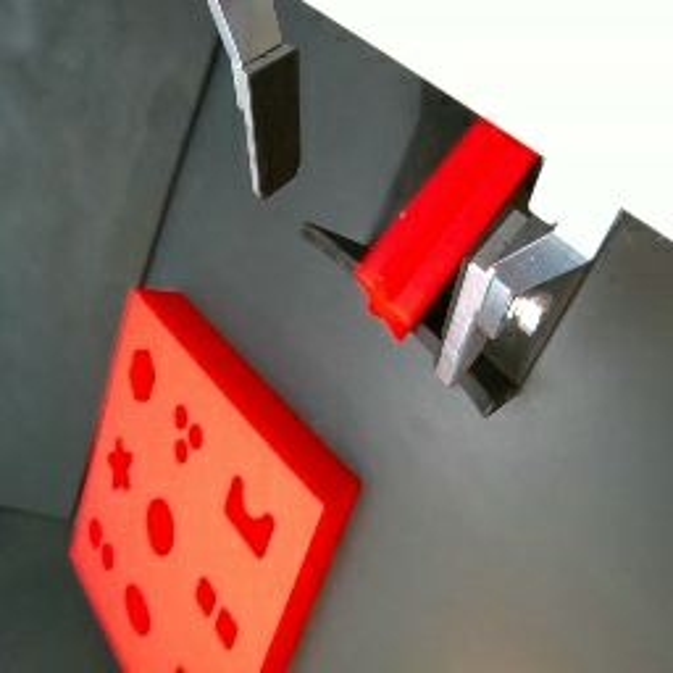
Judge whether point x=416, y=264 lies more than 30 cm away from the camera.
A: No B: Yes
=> A
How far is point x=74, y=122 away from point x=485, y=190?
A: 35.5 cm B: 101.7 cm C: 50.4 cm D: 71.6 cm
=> A
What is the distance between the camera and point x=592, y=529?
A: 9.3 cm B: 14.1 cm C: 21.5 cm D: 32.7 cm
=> C
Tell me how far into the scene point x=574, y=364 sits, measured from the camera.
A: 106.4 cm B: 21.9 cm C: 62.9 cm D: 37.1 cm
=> B
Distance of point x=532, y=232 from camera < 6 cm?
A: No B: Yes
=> A
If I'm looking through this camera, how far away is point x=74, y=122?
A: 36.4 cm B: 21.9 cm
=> A
